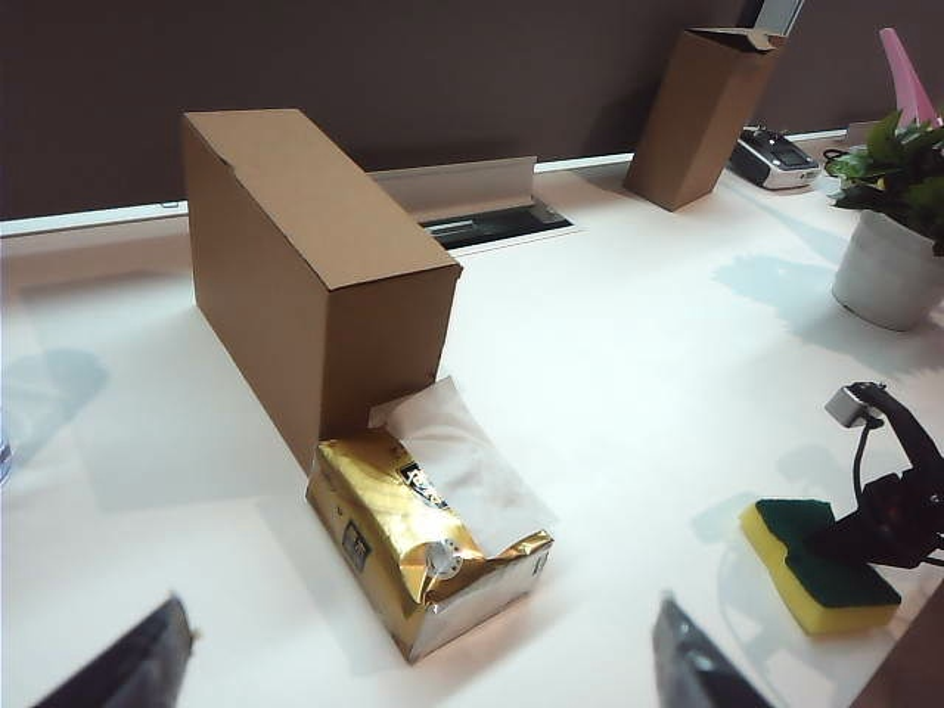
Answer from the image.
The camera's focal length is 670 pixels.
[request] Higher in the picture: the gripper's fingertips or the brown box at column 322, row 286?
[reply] the brown box at column 322, row 286
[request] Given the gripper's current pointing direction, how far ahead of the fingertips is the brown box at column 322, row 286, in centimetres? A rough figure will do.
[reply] 28
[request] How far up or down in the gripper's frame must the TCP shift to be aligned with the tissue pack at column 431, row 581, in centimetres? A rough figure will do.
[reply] down by 21
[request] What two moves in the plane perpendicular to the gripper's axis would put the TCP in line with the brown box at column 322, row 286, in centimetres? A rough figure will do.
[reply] left by 8 / down by 7
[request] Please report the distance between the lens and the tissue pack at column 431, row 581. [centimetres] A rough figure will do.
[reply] 37
